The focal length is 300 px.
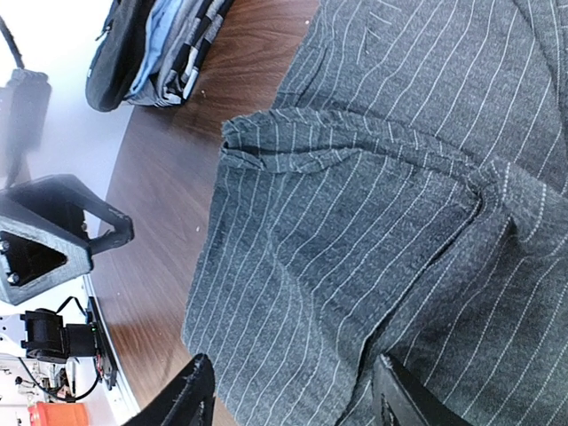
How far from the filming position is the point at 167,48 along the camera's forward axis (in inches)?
11.40

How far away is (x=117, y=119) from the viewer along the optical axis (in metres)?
0.496

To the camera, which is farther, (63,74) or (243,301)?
(63,74)

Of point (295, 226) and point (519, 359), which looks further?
point (295, 226)

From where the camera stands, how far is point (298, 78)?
0.609 ft

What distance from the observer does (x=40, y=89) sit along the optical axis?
0.135 meters

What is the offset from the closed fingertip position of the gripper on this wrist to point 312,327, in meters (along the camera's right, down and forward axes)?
(0.009, -0.005, 0.031)

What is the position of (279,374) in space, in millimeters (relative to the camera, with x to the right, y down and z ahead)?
(-5, 84, 140)

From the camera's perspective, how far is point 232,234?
18.7 cm

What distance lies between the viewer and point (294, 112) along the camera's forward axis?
0.148m

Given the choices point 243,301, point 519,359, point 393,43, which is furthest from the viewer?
point 243,301

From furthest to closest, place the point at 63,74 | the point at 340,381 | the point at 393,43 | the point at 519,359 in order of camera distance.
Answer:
the point at 63,74 → the point at 393,43 → the point at 340,381 → the point at 519,359

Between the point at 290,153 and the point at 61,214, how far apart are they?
6.71 inches

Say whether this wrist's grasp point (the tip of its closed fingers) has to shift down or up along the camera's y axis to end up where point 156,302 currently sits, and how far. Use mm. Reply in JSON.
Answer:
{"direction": "down", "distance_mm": 46}

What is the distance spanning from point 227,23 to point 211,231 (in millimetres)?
255

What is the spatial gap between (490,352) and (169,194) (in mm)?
315

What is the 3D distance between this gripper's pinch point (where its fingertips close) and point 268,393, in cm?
6.7

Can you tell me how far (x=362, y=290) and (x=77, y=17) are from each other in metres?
0.644

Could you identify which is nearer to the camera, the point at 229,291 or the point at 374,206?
the point at 374,206

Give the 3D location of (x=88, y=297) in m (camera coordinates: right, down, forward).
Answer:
(-0.441, 0.191, 0.544)

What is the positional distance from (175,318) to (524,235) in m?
0.286

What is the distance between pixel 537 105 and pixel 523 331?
8.4cm

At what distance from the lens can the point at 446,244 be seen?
0.097 m

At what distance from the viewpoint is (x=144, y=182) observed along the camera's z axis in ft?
1.233

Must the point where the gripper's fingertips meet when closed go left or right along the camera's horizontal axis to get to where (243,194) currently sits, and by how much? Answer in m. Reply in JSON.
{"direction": "left", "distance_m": 0.029}

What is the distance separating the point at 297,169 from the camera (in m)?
0.150

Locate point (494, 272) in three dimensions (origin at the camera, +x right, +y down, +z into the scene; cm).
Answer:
(7.1, 2.1, 8.6)
